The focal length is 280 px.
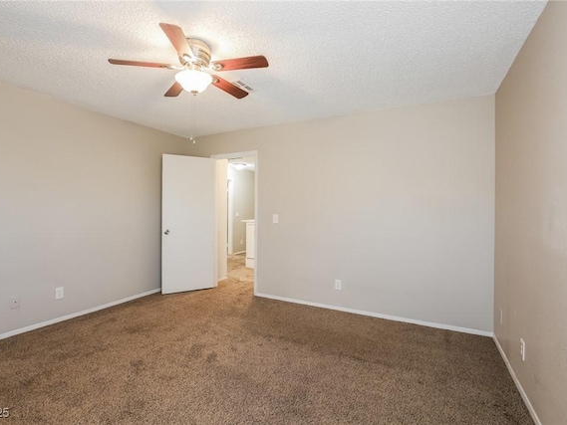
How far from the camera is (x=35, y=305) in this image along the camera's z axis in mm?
2780

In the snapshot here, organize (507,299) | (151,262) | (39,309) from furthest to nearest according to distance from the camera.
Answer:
(151,262) > (39,309) > (507,299)

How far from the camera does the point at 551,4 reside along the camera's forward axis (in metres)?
1.57

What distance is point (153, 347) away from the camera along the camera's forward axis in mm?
2461

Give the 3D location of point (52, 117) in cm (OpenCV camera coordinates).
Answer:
(-246, -101, 288)

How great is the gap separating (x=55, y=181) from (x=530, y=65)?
424 centimetres

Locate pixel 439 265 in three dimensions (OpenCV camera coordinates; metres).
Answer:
(1.65, 0.56, 3.04)

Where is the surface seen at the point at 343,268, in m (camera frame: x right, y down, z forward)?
(0.73, 0.69, 3.49)

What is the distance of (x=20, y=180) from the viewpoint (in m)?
2.65

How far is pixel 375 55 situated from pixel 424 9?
0.49 meters

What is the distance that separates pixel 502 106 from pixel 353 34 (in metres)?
1.65

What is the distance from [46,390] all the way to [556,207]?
3285mm

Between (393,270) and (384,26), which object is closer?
(384,26)

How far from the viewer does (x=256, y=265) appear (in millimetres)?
4030

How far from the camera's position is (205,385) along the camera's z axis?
1.96 m

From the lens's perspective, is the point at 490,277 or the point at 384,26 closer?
the point at 384,26

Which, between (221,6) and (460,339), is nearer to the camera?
(221,6)

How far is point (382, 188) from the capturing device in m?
3.29

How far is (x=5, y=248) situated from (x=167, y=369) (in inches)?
78.8

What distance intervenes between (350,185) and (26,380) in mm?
3426

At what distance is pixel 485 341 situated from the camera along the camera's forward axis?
2.72 m

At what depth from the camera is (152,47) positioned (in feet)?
6.53

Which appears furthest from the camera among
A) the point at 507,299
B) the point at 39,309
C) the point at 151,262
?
the point at 151,262
